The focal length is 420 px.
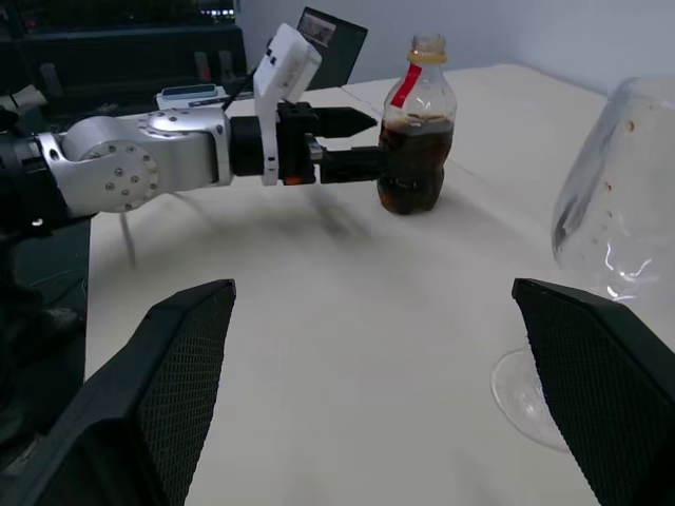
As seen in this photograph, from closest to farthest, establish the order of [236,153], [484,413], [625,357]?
[625,357] < [484,413] < [236,153]

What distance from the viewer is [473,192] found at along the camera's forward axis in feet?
1.409

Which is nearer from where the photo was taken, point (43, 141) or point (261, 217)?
point (43, 141)

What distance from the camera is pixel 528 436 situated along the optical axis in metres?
0.227

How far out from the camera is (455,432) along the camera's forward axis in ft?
0.753

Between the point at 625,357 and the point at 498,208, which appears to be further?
the point at 498,208

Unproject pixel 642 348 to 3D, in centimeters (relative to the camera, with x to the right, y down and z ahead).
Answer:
(4.9, 1.5, 6.5)

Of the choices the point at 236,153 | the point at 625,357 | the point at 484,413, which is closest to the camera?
the point at 625,357

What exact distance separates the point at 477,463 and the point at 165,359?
20.6cm

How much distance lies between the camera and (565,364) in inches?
3.15

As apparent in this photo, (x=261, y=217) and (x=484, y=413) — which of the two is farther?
(x=261, y=217)

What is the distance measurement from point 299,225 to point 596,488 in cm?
33.2

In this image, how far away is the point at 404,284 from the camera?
32.6 cm

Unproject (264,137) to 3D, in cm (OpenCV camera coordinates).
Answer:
(-5.2, -8.9, 32.1)

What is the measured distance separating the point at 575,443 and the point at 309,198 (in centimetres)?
36.3

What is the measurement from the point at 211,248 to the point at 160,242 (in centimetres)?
4.8

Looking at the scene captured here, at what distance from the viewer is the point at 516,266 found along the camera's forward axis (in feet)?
1.118

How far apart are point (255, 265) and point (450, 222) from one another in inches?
7.24

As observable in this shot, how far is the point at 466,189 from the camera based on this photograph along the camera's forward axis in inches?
17.04

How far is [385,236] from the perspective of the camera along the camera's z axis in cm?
37.5

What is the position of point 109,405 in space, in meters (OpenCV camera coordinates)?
(-0.030, 0.021, 0.056)

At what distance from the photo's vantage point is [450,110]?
1.149ft

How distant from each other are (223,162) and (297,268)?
10.3cm
